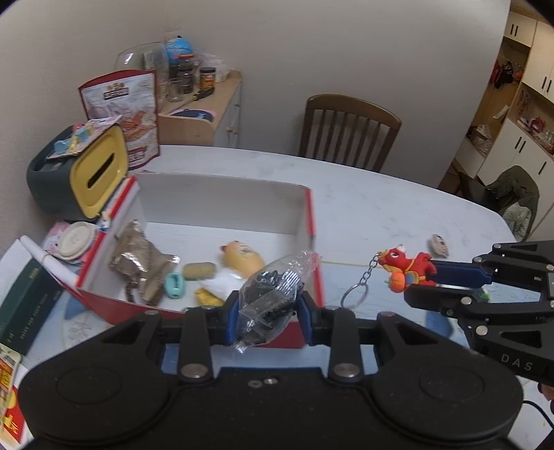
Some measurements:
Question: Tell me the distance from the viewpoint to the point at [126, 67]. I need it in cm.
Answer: around 48.5 cm

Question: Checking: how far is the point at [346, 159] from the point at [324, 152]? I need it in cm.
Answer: around 12.3 cm

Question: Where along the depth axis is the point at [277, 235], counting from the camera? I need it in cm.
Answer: around 45.8 cm

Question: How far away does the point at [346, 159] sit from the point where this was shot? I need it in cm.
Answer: around 122.4 cm

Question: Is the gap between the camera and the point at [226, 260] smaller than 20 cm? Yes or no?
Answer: no

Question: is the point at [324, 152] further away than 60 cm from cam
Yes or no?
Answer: yes

